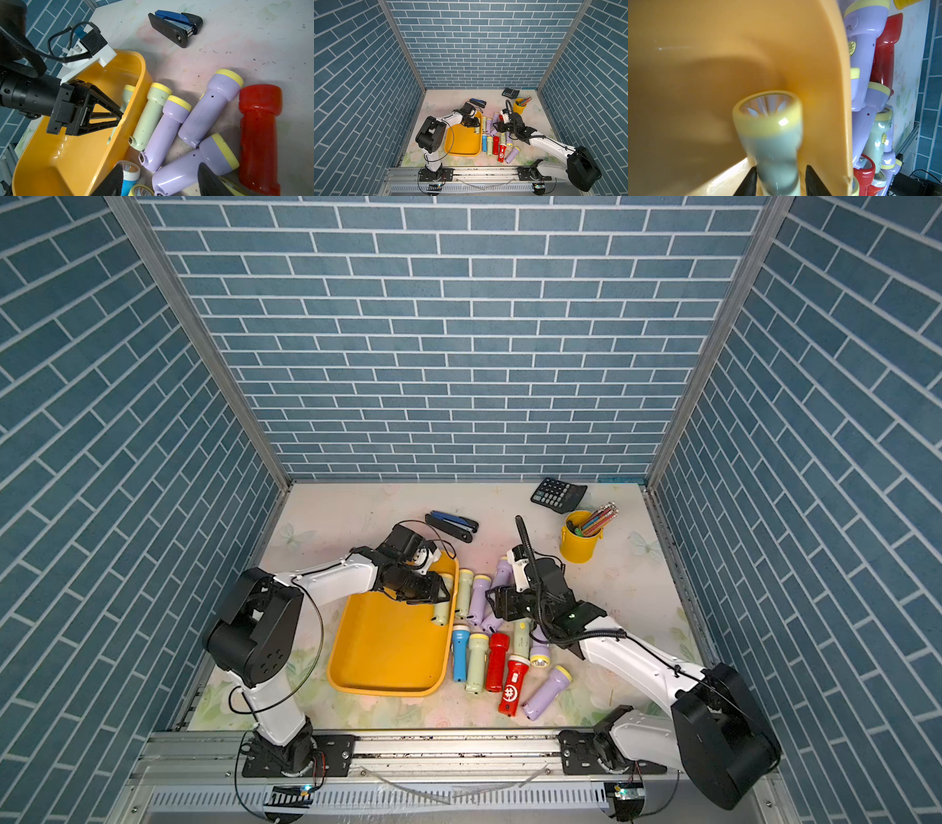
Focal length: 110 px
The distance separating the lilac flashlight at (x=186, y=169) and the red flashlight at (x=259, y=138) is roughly 98 millimetres.
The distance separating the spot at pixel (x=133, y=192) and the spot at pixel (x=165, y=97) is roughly 151 millimetres.
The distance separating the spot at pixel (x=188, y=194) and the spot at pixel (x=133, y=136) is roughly 122 millimetres.
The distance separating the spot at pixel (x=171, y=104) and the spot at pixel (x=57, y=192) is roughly 333 millimetres.
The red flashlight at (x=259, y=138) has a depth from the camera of 140 millimetres.
